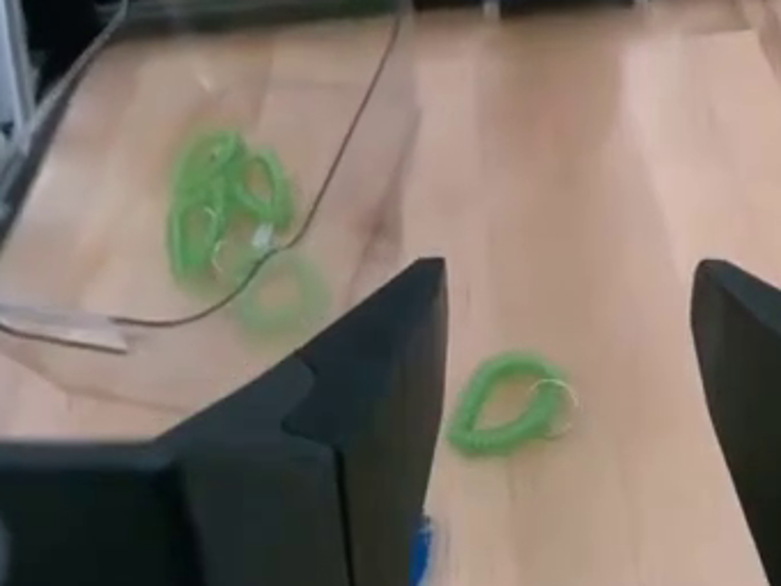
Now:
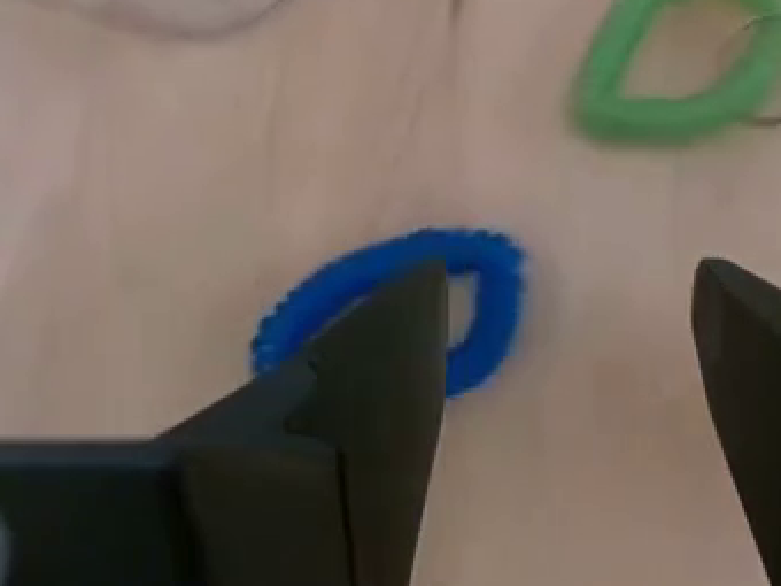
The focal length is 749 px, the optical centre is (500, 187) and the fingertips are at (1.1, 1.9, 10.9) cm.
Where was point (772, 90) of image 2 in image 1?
[553, 420]
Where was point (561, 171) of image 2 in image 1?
[449, 474]
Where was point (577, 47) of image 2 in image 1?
[453, 406]
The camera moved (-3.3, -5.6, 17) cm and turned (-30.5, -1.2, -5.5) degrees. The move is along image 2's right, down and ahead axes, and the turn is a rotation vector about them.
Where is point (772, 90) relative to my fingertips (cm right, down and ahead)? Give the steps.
In image 1: (553, 420)
Lens distortion: small
With the camera's turn undone = (553, 420) rotated by (30.5, 1.2, 5.5) degrees = (565, 16)
Disparity in x = 565 − 772 = -207 px
Pixels from centre = 565 − 500 = 65 px
Depth = (focal length × move right − pixels from centre × move ahead) / disparity = (749 × (-3.3) − 65 × 17) / (-207) = (-2471.7 − 1105) / (-207) = -3576.7 / (-207) = 17.3 cm
Right of the camera = (x − centre x) × depth / focal length = (772 − 500) × 17.3 / 749 = 6.3 cm
Down from the camera = (y − centre y) × depth / focal length = (90 − 187) × 17.3 / 749 = -2.2 cm
Offset = (right, down, depth) − fingertips = (6.3, -2.2, 17.3) − (1.1, 1.9, 10.9) = (5.2, -4.1, 6.4) cm
Would closing now pinch that exact spot? no
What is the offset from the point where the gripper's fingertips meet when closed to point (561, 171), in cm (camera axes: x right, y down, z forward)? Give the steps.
In image 1: (449, 474)
Lens distortion: small
With the camera's turn undone = (449, 474) rotated by (30.5, 1.2, 5.5) degrees = (460, 57)
Disparity in y = 57 − 171 = -114 px
Pixels from centre = 57 − 187 = -130 px
Depth = (focal length × move down − pixels from centre × move ahead) / disparity = (749 × (-5.6) − (-130) × 17) / (-114) = (-4194.4 − (-2210)) / (-114) = -1984.4 / (-114) = 17.4 cm
Right of the camera = (x − centre x) × depth / focal length = (561 − 500) × 17.4 / 749 = 1.4 cm
Down from the camera = (y − centre y) × depth / focal length = (171 − 187) × 17.4 / 749 = -0.4 cm
Offset = (right, down, depth) − fingertips = (1.4, -0.4, 17.4) − (1.1, 1.9, 10.9) = (0.3, -2.3, 6.5) cm
Would closing now pinch that exact spot? no
